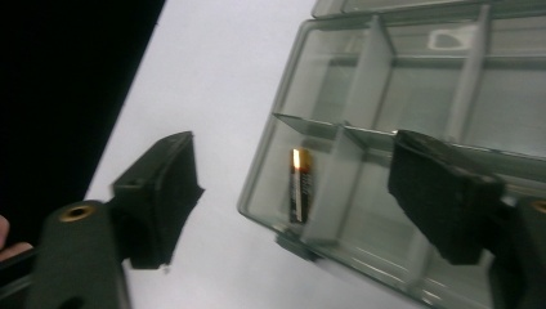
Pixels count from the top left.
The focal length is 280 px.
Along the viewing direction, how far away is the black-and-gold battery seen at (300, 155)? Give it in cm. 19.0 cm
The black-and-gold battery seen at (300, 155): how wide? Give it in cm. 1.4 cm
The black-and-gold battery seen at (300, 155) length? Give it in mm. 49 mm
